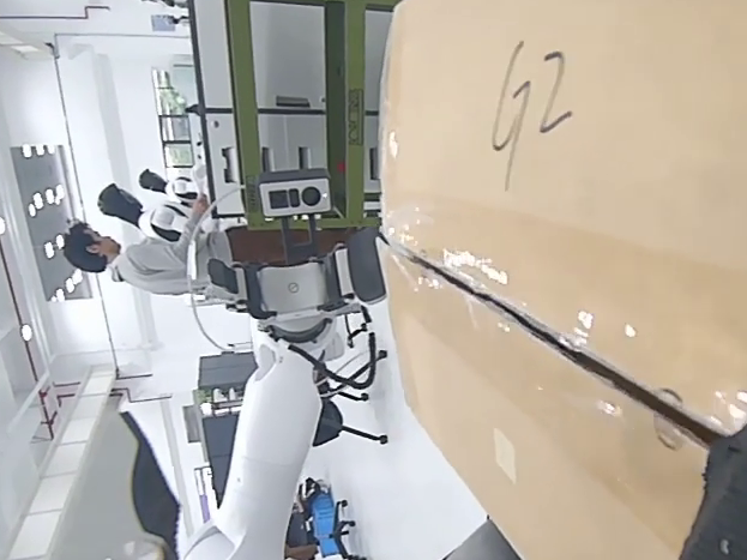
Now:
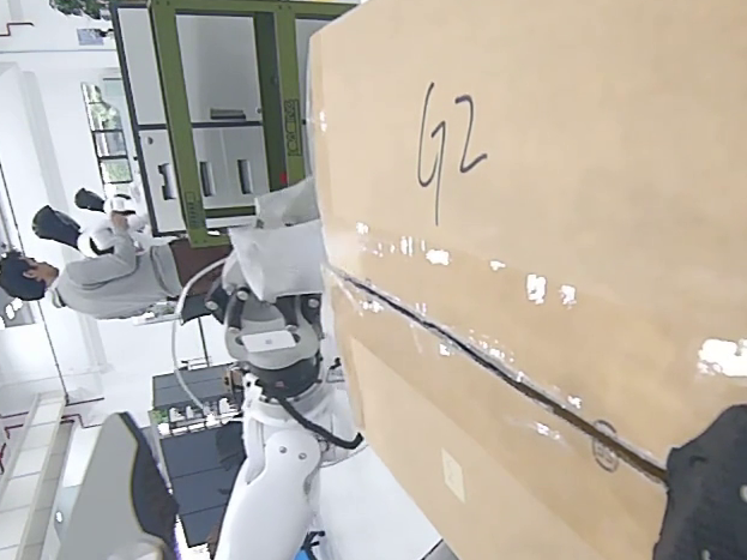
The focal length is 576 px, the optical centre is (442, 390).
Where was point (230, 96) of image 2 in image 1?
[296, 84]
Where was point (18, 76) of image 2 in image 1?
[92, 58]
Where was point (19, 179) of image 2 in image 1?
[88, 157]
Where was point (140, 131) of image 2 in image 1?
[207, 114]
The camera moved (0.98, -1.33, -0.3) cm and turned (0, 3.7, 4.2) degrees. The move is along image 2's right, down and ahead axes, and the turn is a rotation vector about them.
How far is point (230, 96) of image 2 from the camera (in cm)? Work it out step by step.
Match in image 1: (296, 84)
Lens distortion: small
Corrected for the turn = (296, 84) rotated by (0, -3.7, -4.2) degrees = (233, 91)
Disparity in y = 91 - 96 = -5 px, too small to triangulate
Estimated depth ~ 166.9 cm
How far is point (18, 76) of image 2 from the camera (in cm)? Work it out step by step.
Match in image 1: (92, 58)
Lens distortion: too large to triangulate
Estimated depth ~ 525.8 cm
